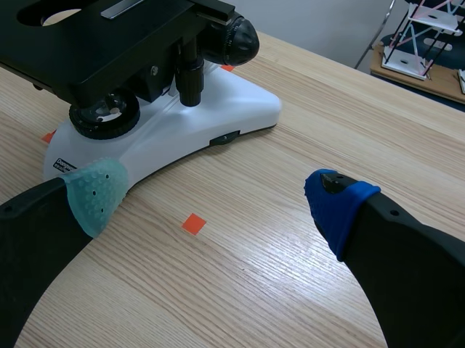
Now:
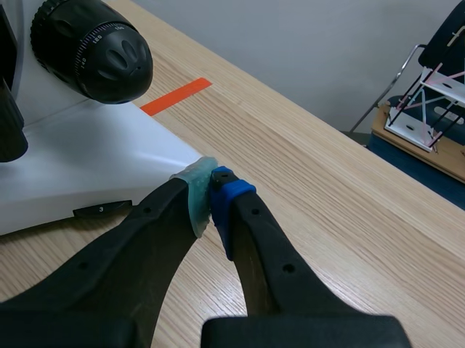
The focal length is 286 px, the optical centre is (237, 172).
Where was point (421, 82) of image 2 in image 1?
[408, 18]
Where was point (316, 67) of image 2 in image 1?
[309, 21]
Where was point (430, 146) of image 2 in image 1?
[424, 75]
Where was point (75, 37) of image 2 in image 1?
[223, 29]
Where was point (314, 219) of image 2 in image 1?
[352, 128]
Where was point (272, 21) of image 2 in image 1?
out of view
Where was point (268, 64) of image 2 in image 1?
[265, 26]
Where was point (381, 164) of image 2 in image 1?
[389, 87]
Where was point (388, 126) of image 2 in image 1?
[384, 64]
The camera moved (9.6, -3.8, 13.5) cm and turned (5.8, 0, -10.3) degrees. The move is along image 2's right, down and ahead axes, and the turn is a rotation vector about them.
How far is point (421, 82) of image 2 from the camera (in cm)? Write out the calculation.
Same point in image 1: (408, 18)
Lens distortion: small
Corrected for the turn = (408, 18) rotated by (-5.8, 0, 10.3) degrees = (422, 84)
Parallax in y = 84 − 82 = 2 px, too small to triangulate
Estimated depth ≈ 76.6 cm
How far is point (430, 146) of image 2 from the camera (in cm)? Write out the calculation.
Same point in image 1: (424, 75)
Lens distortion: small
Corrected for the turn = (424, 75) rotated by (-5.8, 0, 10.3) degrees = (431, 140)
Parallax in y = 140 − 146 = -6 px, too small to triangulate
Estimated depth ≈ 85.1 cm
